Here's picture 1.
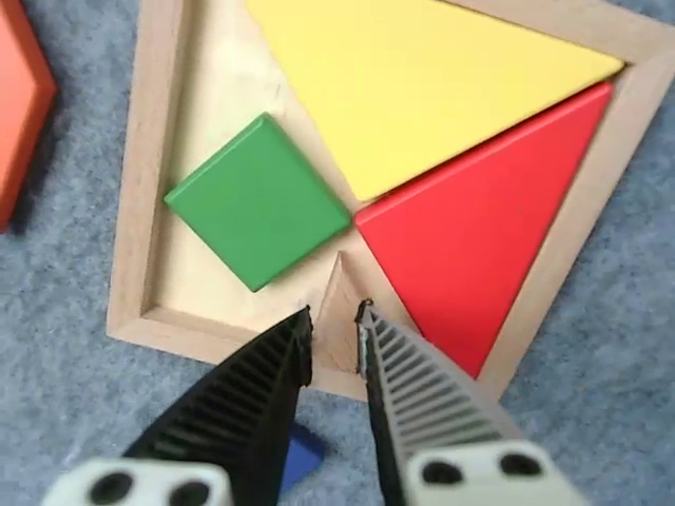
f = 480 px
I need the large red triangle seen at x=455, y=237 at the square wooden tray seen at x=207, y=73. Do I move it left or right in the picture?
Left
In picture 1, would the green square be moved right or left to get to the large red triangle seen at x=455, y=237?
Right
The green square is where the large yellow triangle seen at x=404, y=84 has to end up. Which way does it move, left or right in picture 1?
Left
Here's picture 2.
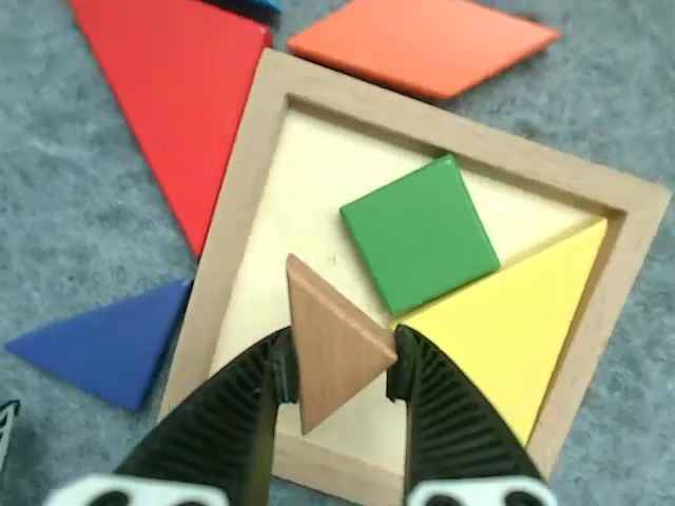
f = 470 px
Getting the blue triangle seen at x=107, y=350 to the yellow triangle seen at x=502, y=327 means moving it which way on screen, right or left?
Right
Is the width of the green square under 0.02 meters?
No
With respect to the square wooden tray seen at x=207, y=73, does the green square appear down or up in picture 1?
Down
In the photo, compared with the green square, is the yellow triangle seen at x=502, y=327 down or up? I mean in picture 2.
Down
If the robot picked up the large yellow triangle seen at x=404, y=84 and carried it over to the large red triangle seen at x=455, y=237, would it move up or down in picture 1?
Down
